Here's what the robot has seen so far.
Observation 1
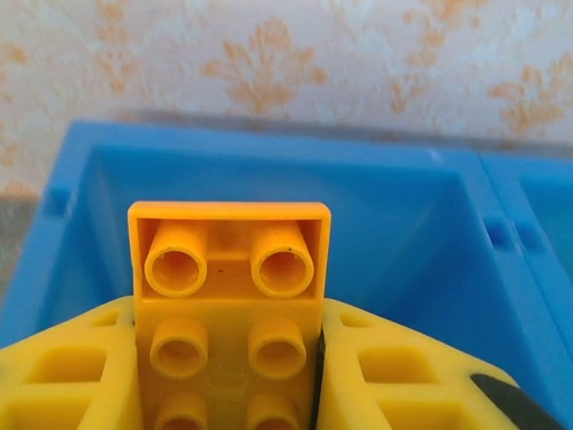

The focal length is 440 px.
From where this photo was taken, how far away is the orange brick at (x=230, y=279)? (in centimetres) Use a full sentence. The z-distance from the camera to the orange brick at (x=230, y=279) is 7.1 centimeters.
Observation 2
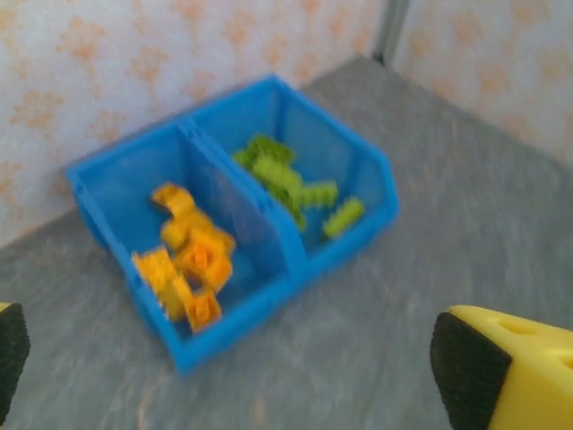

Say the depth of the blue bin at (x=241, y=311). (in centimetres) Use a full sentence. Measured from the camera, the blue bin at (x=241, y=311) is 43.2 centimeters away.
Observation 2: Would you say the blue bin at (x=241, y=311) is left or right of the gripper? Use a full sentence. Relative to the gripper, the blue bin at (x=241, y=311) is on the right.
